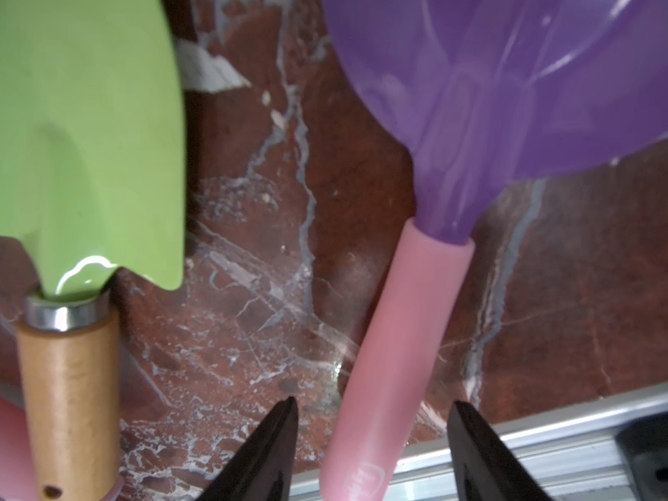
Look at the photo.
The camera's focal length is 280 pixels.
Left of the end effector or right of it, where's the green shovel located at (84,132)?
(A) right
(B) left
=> B
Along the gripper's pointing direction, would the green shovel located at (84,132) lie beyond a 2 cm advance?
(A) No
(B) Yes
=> A
